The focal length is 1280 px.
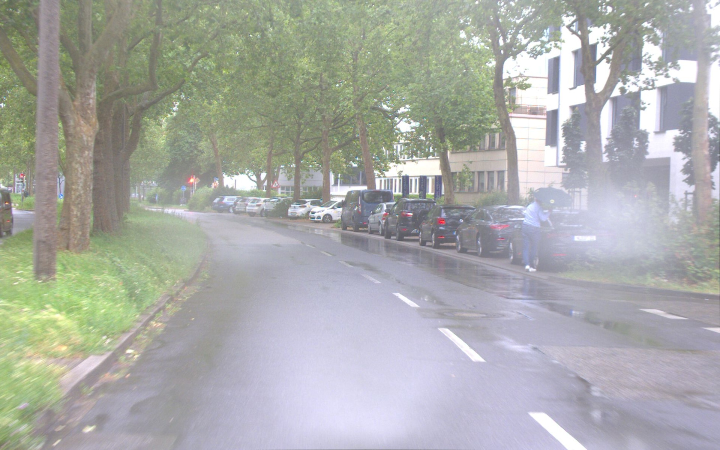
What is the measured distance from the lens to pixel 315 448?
798 cm

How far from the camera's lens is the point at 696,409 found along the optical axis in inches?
384

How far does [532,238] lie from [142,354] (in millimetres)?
17133

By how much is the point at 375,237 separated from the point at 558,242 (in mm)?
31813

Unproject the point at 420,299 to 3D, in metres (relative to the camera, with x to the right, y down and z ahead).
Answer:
(0.96, 1.19, 19.52)

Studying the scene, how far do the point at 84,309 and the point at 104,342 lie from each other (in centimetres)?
166

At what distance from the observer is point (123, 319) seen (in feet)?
43.0

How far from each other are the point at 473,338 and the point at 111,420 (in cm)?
581

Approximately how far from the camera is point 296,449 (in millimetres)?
7967

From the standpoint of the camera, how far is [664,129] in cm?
5922

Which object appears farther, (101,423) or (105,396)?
(105,396)

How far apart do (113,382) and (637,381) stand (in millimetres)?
4549

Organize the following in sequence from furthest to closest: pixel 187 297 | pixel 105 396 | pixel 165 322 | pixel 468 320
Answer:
pixel 187 297
pixel 468 320
pixel 165 322
pixel 105 396

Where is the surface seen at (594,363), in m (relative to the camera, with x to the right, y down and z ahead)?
(2.30, 1.37, 12.44)

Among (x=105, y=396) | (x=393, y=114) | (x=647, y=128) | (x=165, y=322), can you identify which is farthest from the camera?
(x=393, y=114)

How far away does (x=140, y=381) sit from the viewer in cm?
1081

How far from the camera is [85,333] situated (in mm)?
11752

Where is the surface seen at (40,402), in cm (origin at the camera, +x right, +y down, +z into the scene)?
(-204, 117, 827)

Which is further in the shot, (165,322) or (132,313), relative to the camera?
(165,322)

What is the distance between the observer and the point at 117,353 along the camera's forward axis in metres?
11.6

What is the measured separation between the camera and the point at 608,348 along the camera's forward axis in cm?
1360

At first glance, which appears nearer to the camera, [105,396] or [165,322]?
[105,396]

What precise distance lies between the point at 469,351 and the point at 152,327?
3582 millimetres
